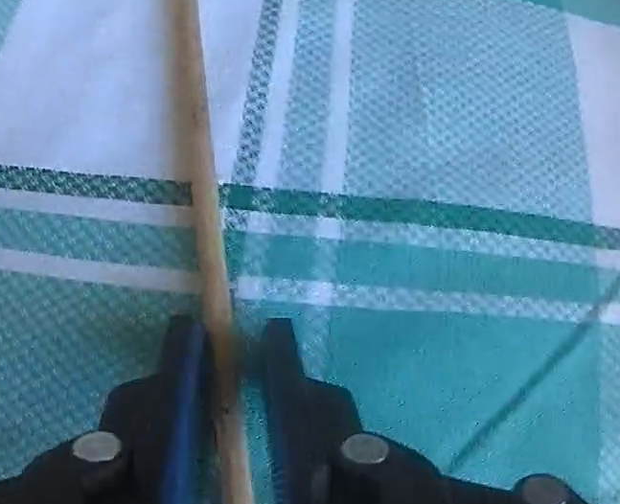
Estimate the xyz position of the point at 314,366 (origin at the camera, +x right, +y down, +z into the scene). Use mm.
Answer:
(1, 26, 132)

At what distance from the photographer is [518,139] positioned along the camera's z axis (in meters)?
0.158

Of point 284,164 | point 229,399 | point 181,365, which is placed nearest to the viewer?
point 181,365

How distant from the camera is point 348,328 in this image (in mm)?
136

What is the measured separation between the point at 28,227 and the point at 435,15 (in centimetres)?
13.3

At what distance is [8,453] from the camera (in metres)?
0.115

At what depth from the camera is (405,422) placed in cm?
12.9

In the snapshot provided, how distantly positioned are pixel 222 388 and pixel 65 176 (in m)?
0.067

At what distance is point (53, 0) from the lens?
158 mm

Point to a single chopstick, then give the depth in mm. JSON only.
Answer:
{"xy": [195, 88], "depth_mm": 152}

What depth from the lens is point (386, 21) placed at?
0.547ft

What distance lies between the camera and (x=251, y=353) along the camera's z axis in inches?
5.15

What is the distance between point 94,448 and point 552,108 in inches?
5.96

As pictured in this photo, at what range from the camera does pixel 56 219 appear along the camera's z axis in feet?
0.446

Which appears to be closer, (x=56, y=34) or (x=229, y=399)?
(x=229, y=399)

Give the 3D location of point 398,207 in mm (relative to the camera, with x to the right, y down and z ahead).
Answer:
(22, -11, 147)

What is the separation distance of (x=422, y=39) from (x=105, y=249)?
4.26 inches

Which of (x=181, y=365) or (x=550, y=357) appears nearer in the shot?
(x=181, y=365)
